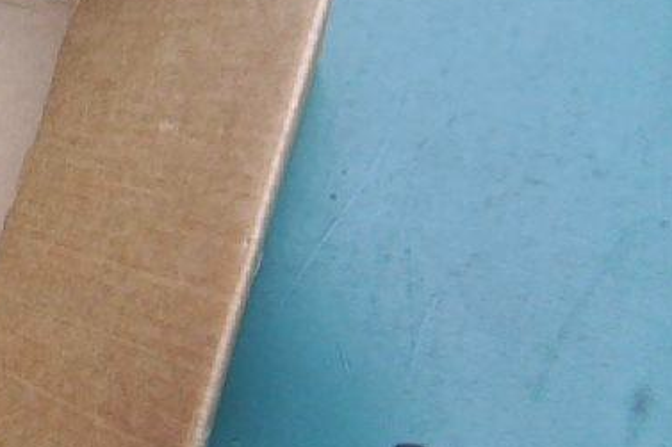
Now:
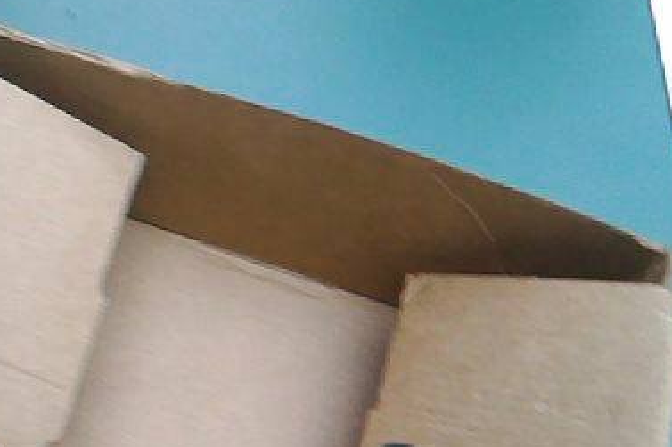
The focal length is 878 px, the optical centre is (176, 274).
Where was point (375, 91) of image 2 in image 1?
out of view
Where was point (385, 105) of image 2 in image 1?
out of view
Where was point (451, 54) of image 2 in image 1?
out of view
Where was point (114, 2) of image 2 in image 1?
out of view
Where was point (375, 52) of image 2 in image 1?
out of view
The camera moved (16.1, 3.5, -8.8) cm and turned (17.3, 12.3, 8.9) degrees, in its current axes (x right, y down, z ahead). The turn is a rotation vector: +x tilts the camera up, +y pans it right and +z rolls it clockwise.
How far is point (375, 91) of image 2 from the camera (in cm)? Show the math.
In image 1: out of view, so can't triangulate
Depth ≈ 45.4 cm
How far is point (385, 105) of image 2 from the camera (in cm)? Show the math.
In image 1: out of view, so can't triangulate
Depth ≈ 45.2 cm
